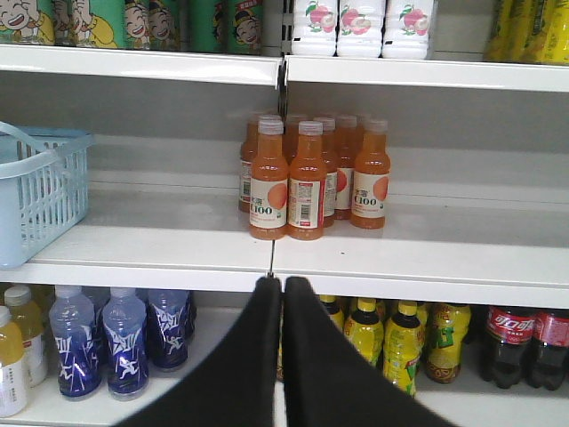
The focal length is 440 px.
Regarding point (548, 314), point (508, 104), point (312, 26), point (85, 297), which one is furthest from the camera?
point (508, 104)

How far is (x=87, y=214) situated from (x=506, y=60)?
0.792 m

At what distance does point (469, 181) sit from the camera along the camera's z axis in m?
0.952

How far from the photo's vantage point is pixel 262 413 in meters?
0.061

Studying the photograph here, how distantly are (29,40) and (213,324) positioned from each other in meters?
0.673

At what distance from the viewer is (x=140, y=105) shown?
91.3 cm

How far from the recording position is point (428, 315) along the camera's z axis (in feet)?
2.752

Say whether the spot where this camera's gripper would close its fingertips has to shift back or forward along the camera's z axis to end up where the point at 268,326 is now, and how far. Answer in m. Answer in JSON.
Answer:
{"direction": "back", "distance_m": 0.030}

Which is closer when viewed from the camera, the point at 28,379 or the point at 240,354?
the point at 240,354

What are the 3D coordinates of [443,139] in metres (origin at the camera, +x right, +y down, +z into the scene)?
(0.335, -0.128, 0.927)

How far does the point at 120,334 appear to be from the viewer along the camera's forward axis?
2.462 feet

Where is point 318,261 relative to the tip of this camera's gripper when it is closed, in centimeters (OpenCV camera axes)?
(5.5, 6.3, 55.8)

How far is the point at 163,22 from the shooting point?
73.9cm

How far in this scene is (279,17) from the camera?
2.794ft

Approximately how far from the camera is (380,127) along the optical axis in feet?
2.522

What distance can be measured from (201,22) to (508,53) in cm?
54.1

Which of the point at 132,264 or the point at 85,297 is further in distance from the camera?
the point at 85,297

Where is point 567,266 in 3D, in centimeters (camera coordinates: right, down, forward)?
(44.8, 10.4, 70.1)

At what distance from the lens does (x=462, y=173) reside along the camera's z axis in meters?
0.948

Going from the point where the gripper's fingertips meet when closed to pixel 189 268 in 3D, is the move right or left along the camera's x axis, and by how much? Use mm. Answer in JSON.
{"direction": "left", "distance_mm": 135}

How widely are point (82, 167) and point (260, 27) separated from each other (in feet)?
1.314

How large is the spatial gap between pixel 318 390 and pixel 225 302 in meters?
1.025

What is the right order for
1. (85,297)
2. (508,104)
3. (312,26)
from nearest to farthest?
(312,26) < (85,297) < (508,104)

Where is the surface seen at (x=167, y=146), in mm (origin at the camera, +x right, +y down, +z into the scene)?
(-243, -114, 939)

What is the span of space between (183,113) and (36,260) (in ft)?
1.348

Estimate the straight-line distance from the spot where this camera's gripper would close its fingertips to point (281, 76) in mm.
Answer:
492
